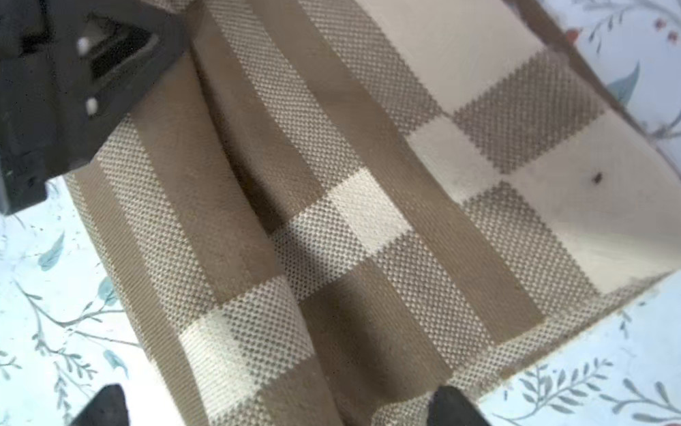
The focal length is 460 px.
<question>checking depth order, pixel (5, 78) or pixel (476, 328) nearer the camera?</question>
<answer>Pixel (5, 78)</answer>
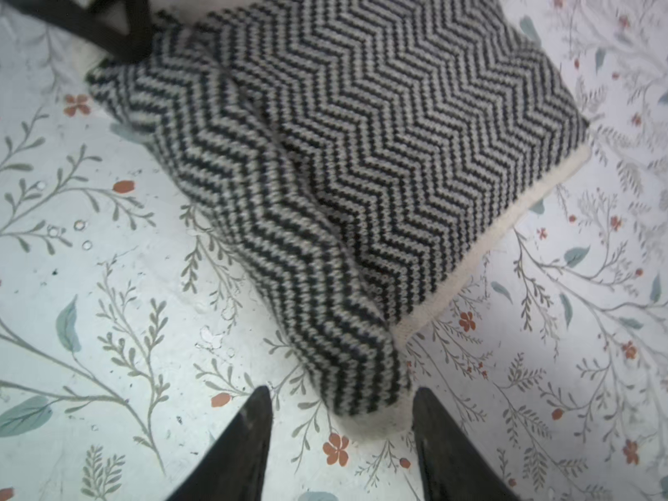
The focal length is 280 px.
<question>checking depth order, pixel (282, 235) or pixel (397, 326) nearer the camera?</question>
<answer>Pixel (282, 235)</answer>
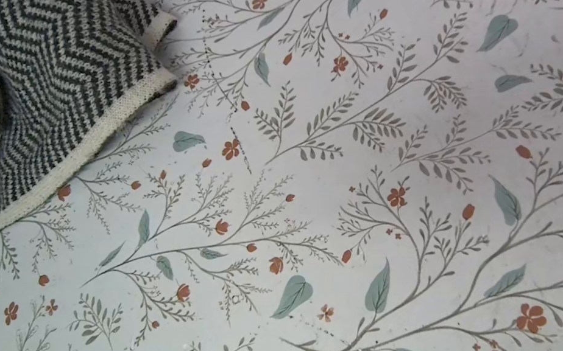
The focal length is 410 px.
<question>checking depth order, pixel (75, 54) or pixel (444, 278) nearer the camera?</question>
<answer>Pixel (444, 278)</answer>
